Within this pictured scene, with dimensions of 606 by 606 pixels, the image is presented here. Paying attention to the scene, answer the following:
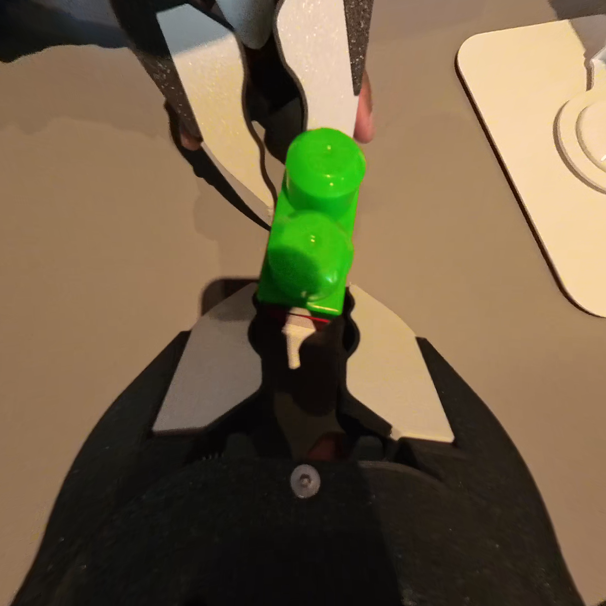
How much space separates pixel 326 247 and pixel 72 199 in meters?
0.170

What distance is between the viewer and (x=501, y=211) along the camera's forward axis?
0.172 m

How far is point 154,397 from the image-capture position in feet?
0.226

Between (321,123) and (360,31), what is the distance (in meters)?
0.033

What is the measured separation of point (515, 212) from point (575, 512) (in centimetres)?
17.9

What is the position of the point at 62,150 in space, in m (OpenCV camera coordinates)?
(-0.148, -0.094, 0.157)

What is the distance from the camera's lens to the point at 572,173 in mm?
177

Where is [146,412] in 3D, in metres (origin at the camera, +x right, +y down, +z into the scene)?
(-0.040, 0.028, 0.065)

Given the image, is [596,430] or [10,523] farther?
[596,430]

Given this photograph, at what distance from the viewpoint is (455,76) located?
19.1 cm

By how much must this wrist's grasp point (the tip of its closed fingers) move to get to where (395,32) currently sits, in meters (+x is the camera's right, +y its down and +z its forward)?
(0.070, -0.200, 0.051)

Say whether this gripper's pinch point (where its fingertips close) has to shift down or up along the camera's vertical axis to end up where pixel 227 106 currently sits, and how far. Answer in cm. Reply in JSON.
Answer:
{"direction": "up", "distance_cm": 7.7}

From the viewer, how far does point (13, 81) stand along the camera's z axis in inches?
6.41

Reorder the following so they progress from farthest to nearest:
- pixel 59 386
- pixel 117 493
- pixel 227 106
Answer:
pixel 59 386, pixel 227 106, pixel 117 493

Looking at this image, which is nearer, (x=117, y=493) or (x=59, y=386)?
(x=117, y=493)

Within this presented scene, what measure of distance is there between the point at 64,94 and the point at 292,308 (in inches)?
8.46

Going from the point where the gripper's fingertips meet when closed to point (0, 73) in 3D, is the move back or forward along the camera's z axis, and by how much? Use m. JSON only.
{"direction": "forward", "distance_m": 0.019}

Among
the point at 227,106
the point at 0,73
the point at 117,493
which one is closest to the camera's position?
the point at 117,493

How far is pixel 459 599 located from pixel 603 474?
18.9 cm

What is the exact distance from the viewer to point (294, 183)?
0.269 feet

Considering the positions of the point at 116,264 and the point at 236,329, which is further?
the point at 116,264

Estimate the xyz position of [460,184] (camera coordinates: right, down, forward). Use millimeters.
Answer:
(108, -81, 174)

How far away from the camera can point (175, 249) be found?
15.0cm

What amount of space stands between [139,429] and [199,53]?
0.135 m

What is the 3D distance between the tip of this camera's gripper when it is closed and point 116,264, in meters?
0.109

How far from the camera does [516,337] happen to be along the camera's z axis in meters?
0.156

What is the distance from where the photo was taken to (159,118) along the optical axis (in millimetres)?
166
